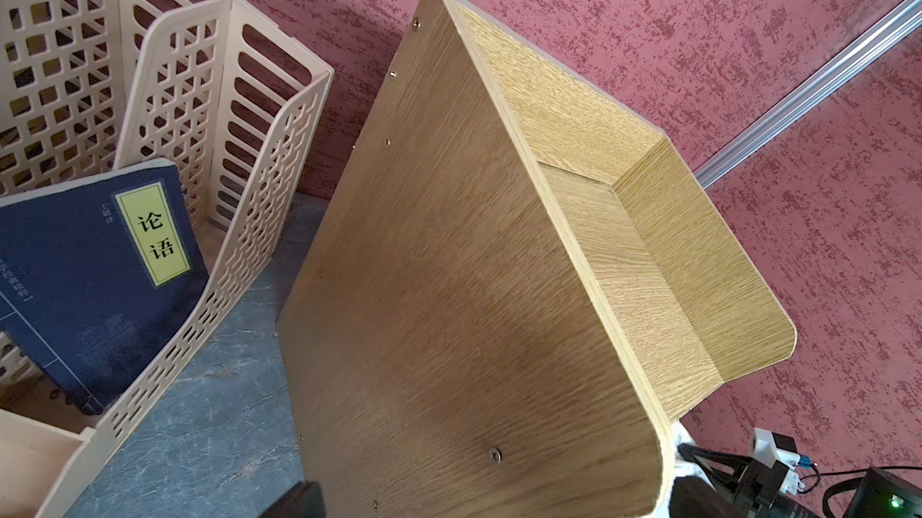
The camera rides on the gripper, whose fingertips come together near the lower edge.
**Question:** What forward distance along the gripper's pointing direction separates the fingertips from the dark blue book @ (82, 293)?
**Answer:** 0.187 meters.

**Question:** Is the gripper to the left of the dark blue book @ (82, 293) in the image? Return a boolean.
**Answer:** False

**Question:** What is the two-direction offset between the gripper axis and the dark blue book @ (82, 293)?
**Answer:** 0.319 meters left / 0.041 meters down.

